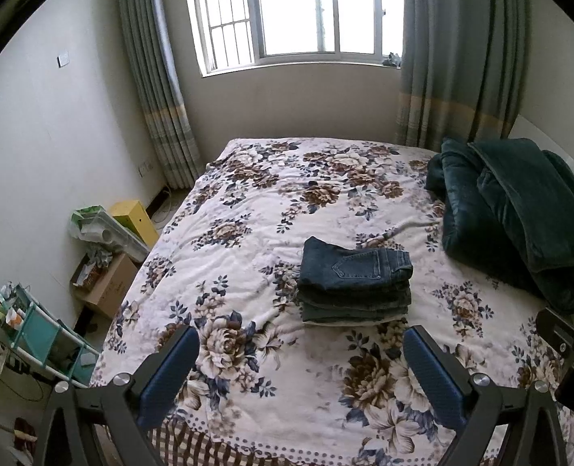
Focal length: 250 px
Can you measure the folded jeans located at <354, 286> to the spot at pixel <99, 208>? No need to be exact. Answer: about 1.49 m
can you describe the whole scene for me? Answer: it's a bedroom with a big bed covered in a floral sheet, and a small stack of dark folded clothes sits near the middle of it. a dark green bundle of bedding is piled on the right, and some boxes and a plastic bag are on the floor to the left. there's a bright window with grey curtains at the back, and two black gripper arms reach in from the bottom.
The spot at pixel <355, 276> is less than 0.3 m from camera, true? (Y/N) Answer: N
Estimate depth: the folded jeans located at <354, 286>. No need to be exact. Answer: about 0.61 m
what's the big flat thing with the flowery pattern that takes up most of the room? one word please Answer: bed
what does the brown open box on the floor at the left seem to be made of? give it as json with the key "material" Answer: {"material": "cardboard"}
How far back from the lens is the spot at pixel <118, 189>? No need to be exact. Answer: about 1.71 m
